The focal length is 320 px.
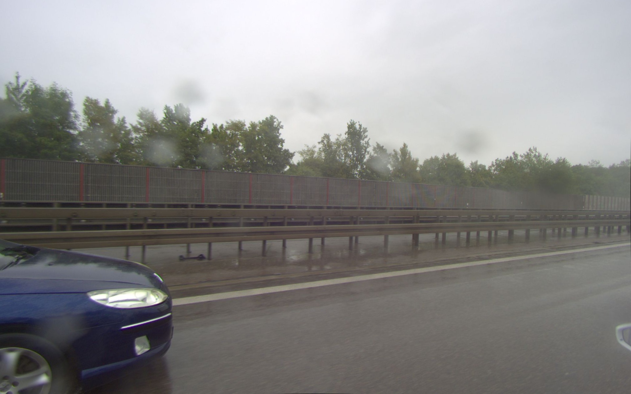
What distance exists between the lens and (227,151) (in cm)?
2881

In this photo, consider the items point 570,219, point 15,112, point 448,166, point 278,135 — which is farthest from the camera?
point 448,166

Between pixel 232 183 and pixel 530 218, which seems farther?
pixel 232 183

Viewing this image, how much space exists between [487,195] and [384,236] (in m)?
43.2

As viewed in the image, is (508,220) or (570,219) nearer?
(508,220)

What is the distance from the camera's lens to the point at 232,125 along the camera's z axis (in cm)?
2847

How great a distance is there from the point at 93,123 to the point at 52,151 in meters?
4.12

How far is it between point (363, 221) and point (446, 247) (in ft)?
9.07

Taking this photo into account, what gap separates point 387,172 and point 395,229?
34.4 meters

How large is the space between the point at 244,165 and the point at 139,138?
8.45 meters

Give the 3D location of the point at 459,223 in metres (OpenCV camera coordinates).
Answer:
(4.92, 0.79, 11.28)

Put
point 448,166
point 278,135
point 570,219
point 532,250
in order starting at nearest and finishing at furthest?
point 532,250, point 570,219, point 278,135, point 448,166

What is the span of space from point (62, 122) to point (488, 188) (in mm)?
49504

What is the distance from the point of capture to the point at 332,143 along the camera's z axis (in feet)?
121

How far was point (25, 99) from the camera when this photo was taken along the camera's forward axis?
22946 mm

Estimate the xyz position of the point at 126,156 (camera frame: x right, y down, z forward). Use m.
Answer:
(-15.21, -3.29, 25.75)

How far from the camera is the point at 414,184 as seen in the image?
3891 centimetres

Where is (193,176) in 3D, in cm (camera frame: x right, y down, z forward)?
(-999, -176, 2596)

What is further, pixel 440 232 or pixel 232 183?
pixel 232 183

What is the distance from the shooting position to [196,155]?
2634cm

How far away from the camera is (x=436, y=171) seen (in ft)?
152

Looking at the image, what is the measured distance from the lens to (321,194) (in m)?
32.1

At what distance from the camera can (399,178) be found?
41453mm
